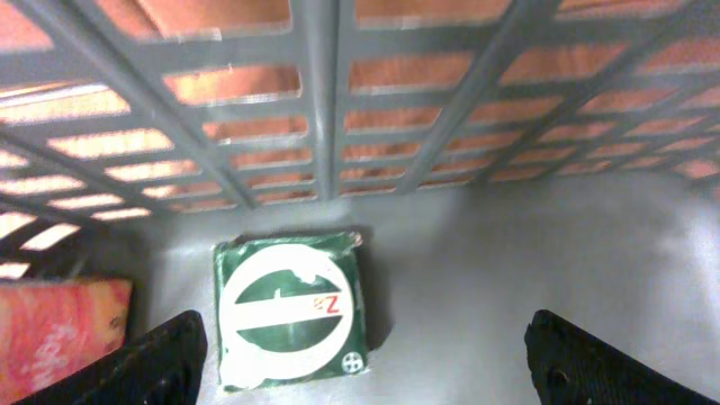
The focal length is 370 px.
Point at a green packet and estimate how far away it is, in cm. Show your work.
Position in the image: (288, 294)
Endpoints: (217, 315), (364, 307)
Span in pixels = sqrt((364 - 217)**2 + (315 - 307)**2) = 147 px
True span ~ 6.2 cm
Depth = focal length * true span / span in pixels = 370 * 6.2 / 147 = 15.6 cm
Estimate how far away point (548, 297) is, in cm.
18.9
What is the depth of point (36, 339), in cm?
12.7
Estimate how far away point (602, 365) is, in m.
0.064
